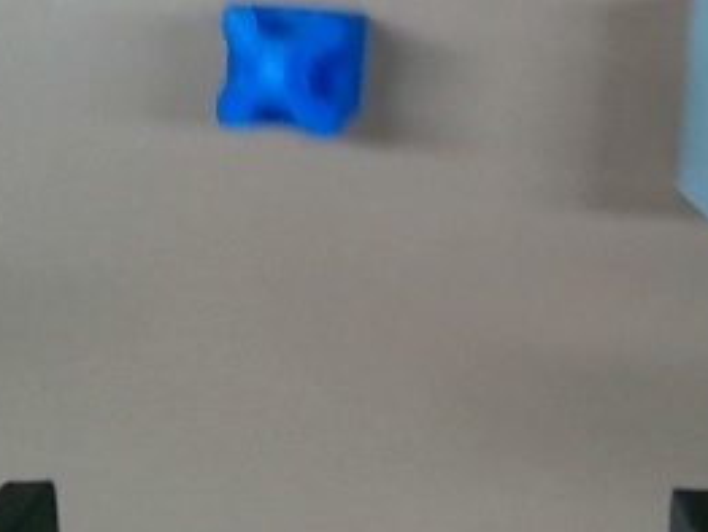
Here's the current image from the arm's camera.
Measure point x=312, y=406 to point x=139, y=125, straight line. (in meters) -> roughly 0.149 m
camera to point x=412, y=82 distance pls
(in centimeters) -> roughly 45.1 cm
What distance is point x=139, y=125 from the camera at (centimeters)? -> roughly 46.7 cm
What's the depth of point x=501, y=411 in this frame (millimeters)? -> roughly 482 mm
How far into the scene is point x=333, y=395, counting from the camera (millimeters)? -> roughly 488 mm
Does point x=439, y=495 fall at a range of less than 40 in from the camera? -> yes
